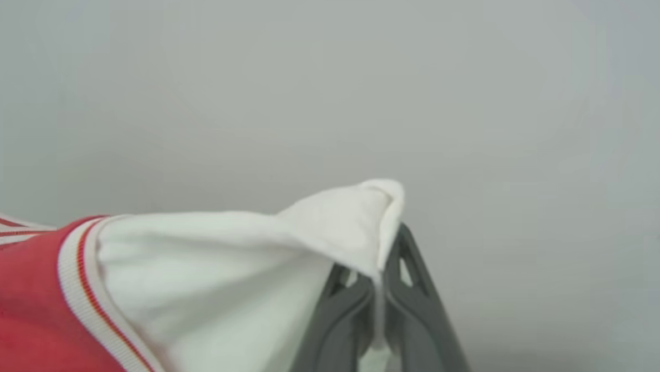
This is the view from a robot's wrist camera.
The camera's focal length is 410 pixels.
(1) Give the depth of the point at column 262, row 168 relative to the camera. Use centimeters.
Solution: Somewhere near 49.1 cm.
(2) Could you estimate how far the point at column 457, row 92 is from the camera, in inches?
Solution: The camera is 16.1 in from the point at column 457, row 92.
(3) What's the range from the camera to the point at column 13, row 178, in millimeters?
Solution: It's 564 mm away.
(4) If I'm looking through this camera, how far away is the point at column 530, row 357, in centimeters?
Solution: 57.5 cm or so.
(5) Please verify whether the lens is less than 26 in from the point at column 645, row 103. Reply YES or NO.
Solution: YES
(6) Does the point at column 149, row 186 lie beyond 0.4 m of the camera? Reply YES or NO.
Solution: YES
